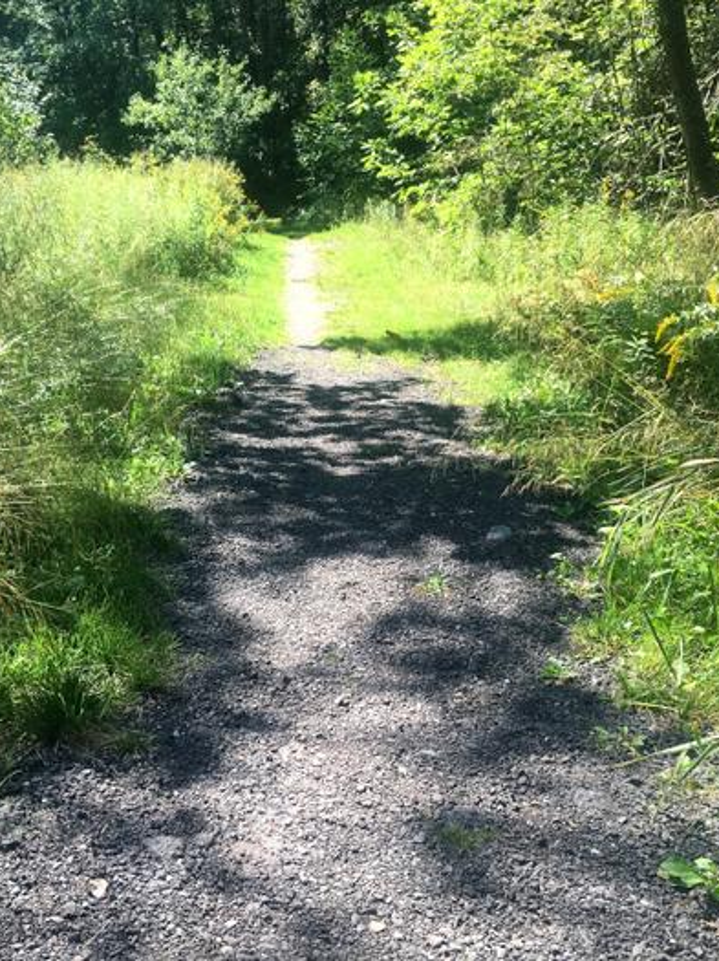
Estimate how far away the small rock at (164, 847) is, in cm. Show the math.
Endpoints: (144, 846), (185, 846)
Real size: about 12.0 cm
Apparent size = 185 - 144 = 41 px
Focal length: about 860 px
Distance = focal length * real size / apparent size = 860 * 12.0 / 41 = 251.7 cm
